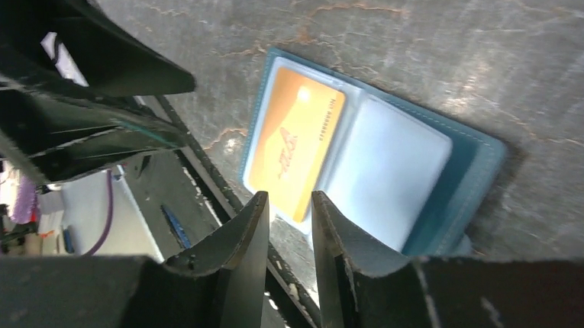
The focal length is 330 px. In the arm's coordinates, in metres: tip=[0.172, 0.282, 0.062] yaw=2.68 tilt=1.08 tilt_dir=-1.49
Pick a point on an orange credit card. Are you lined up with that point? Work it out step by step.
Orange credit card: at (304, 107)
Where the gripper would land, going straight down: (343, 188)
Gap right in the image ≈ -0.027 m
Gap up in the image ≈ 0.046 m
Image right, in the arm's axes = (cos(yaw), sin(yaw)) = (cos(2.68), sin(2.68)) = (-0.895, 0.445)
Image up, in the arm's axes = (-sin(yaw), cos(yaw)) = (-0.445, -0.895)
Move = gap right × image right + gap up × image up = -0.027 × (-0.895, 0.445) + 0.046 × (-0.445, -0.895) = (0.004, -0.053) m
New position = tip + move = (0.172, 0.282) + (0.004, -0.053) = (0.176, 0.229) m
Distance to move = √(0.004² + (-0.053)²) = 0.053 m
Lined up (within 0.02 m)? 0.053 ≥ 0.02, so no
